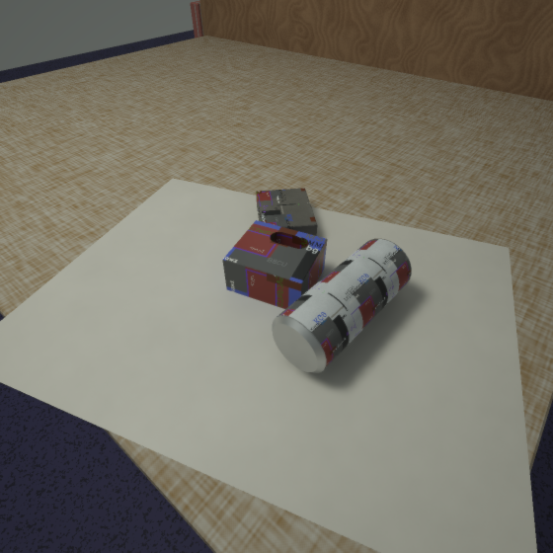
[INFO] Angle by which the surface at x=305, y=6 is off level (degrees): 90 deg
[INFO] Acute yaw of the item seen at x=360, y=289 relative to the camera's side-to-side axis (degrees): 47 deg
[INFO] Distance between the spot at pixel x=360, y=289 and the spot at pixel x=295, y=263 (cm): 7 cm
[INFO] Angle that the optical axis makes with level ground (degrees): 43 deg
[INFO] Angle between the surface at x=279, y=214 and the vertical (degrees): 90 deg
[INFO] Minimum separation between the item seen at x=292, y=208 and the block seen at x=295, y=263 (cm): 1 cm
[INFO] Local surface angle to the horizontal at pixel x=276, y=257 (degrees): 0 deg
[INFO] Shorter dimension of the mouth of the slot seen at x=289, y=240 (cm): 2 cm
